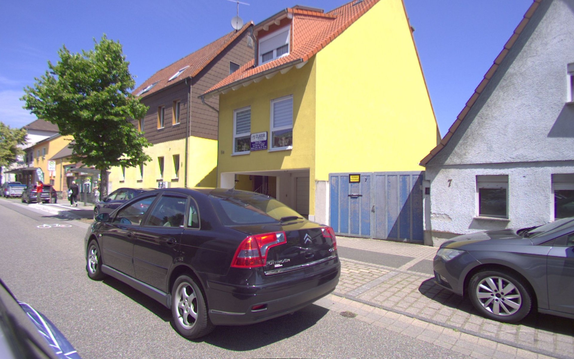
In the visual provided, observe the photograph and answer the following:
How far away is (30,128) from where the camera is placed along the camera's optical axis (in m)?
49.0

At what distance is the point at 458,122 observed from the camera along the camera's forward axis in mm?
7347

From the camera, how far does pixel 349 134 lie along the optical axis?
11804mm

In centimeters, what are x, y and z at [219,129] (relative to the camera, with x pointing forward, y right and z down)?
(1382, -293, -219)

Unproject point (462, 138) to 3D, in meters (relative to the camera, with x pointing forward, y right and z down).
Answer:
(7.47, 4.52, -0.98)

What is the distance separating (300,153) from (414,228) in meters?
4.38

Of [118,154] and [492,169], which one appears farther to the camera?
[118,154]

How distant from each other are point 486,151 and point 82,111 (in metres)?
15.8

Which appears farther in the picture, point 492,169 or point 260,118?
point 260,118

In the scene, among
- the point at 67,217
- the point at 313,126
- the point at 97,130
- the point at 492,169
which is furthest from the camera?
the point at 67,217

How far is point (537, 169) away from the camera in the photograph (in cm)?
656

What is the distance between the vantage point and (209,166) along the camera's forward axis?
16.4m

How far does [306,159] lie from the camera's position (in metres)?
10.3

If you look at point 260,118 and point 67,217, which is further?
point 67,217

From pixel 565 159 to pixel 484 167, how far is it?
4.69 feet

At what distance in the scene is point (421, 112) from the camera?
18.5 meters

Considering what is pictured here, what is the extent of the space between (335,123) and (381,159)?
412 cm

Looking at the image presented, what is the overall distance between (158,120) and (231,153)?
7528 mm

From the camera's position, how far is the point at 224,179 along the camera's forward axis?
13835 millimetres

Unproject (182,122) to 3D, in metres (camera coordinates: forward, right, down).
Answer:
(15.94, -5.33, -2.90)

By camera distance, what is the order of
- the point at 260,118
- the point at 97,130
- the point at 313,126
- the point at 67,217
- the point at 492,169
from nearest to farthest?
1. the point at 492,169
2. the point at 313,126
3. the point at 260,118
4. the point at 97,130
5. the point at 67,217

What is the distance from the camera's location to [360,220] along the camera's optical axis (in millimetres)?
9416

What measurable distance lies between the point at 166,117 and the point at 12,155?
4022 cm
